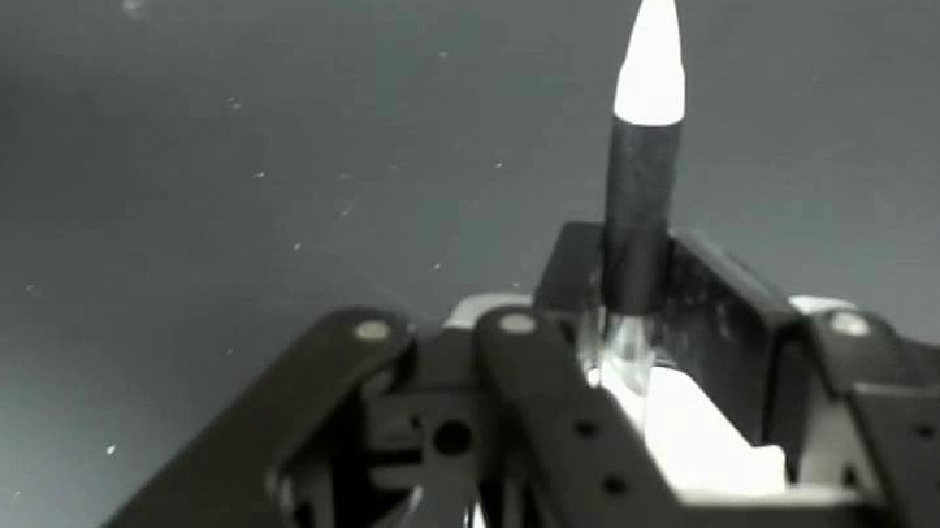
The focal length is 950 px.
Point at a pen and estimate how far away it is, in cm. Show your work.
Location: (652, 66)
Opposite edges: (605, 205), (668, 212)
Size in pixels = √((668 − 605)² + (212 − 205)²) = 63 px
True size ≈ 1.1 cm
Distance from the camera = focal length × true size / size in pixels = 950 × 1.1 / 63 = 16.6 cm
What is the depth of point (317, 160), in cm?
39.3
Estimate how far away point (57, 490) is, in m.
0.34
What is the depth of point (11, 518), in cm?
34.2
